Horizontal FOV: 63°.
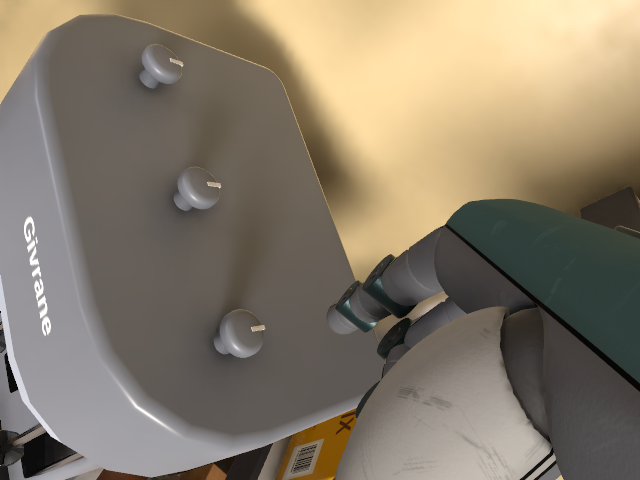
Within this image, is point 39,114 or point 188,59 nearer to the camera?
point 39,114

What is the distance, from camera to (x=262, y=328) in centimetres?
28.8

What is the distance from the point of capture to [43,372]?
0.895ft

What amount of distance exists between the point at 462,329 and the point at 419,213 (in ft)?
1.751

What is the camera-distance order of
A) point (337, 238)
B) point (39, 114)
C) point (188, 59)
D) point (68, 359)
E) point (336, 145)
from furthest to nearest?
point (336, 145) > point (337, 238) > point (188, 59) > point (39, 114) > point (68, 359)

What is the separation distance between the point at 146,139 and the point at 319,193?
158mm

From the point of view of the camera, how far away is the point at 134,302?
26.5 cm

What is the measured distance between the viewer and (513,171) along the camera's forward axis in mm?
549

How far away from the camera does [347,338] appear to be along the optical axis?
0.378 meters

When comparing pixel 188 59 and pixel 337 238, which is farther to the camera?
pixel 337 238

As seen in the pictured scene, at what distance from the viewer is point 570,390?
0.067 metres

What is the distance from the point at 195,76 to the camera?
1.255ft

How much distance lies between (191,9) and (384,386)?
557 mm

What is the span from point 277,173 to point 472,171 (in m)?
0.254

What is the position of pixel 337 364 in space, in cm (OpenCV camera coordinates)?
(1.2, 8.5, 35.7)

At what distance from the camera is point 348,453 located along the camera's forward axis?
9.4 cm

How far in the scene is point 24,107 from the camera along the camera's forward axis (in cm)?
28.6

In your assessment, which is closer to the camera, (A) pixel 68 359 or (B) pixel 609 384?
(B) pixel 609 384

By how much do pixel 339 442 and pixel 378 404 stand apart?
0.498 meters

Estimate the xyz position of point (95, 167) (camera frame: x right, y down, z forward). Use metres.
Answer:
(-0.122, -0.039, 0.283)

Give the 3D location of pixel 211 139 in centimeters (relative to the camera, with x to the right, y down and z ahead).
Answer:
(-7.6, -7.0, 36.5)

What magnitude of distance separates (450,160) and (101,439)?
1.410 feet

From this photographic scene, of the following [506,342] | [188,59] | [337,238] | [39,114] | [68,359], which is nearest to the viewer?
[506,342]
